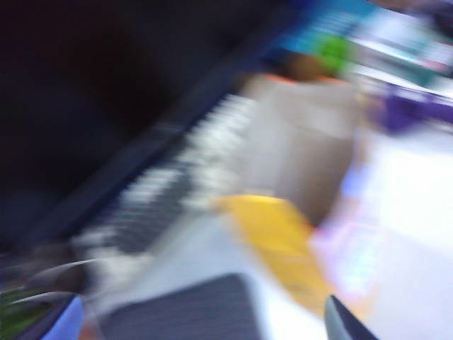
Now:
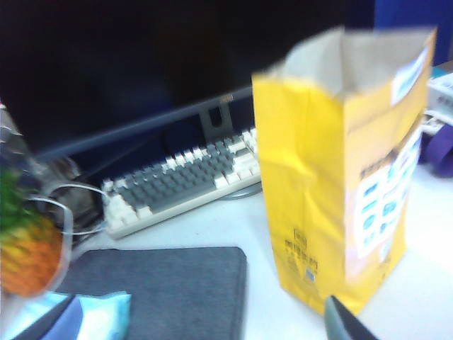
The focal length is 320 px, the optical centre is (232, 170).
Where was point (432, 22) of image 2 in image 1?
out of view
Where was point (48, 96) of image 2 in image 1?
out of view
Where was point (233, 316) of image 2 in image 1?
out of view
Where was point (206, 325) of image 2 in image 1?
out of view
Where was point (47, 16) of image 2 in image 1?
out of view
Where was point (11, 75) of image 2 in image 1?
out of view
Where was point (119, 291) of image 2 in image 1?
out of view
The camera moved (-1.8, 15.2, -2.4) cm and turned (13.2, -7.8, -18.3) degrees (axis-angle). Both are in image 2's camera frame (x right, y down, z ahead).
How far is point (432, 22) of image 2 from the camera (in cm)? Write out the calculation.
Same point in image 1: out of view, so can't triangulate
Depth by eye ≈ 80.1 cm
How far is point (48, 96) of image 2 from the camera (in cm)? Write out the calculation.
Same point in image 1: out of view, so can't triangulate
Depth by eye ≈ 44.8 cm
